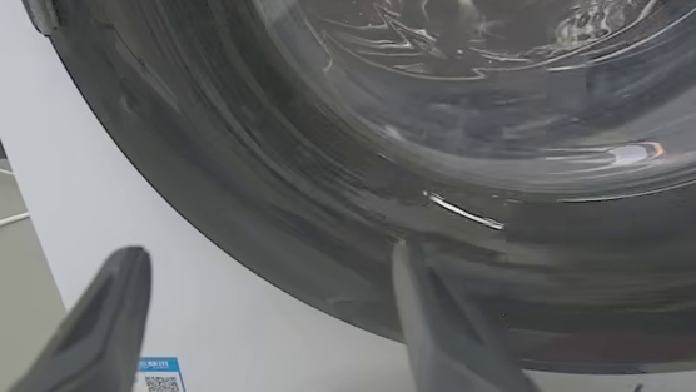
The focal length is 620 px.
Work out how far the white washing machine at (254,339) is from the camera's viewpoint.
46.3 centimetres.
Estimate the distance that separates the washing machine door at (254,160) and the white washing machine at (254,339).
17.9 centimetres.
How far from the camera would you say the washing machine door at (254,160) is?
34.1 centimetres.
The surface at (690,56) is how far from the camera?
36.9 centimetres.
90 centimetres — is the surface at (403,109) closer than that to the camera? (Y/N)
Y.
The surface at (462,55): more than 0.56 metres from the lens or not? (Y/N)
N.
